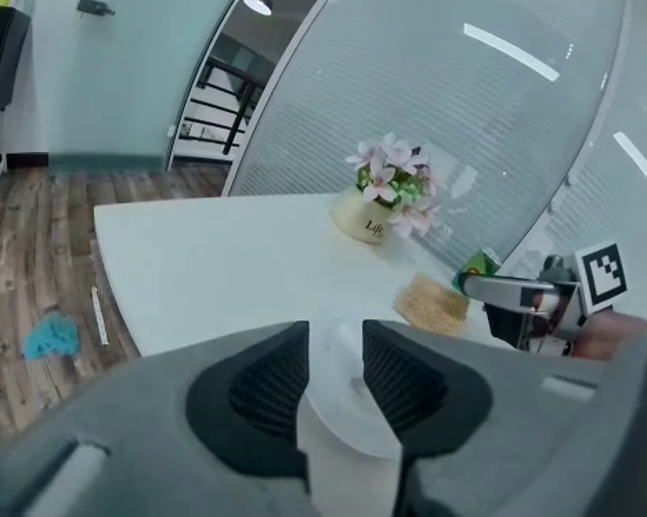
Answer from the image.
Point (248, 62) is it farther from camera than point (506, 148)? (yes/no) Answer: yes
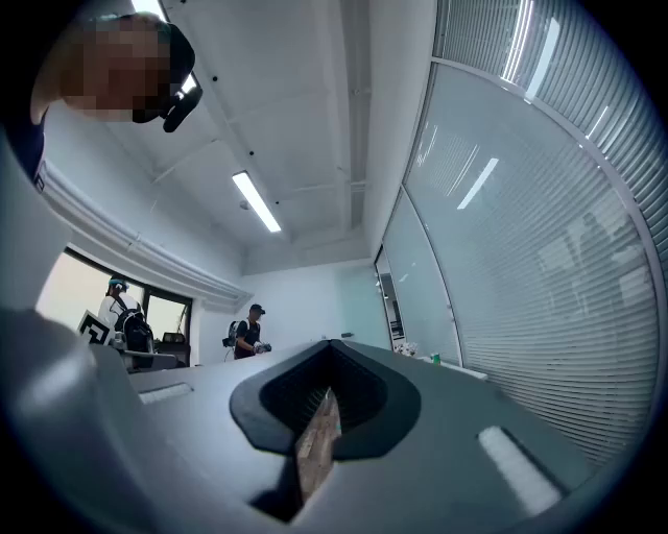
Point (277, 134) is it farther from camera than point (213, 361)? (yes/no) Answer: no
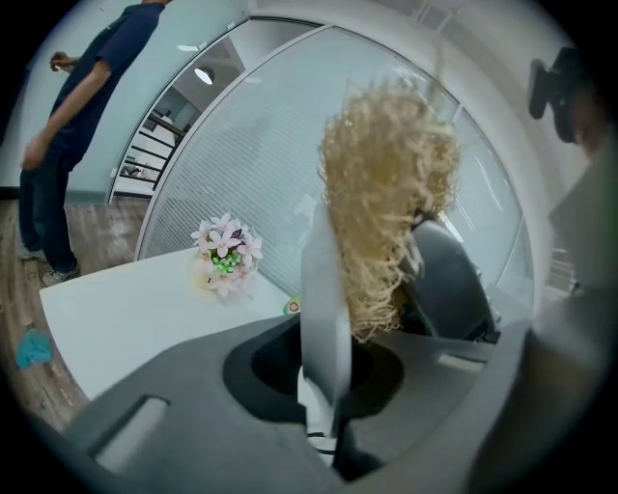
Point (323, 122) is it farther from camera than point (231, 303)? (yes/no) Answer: yes
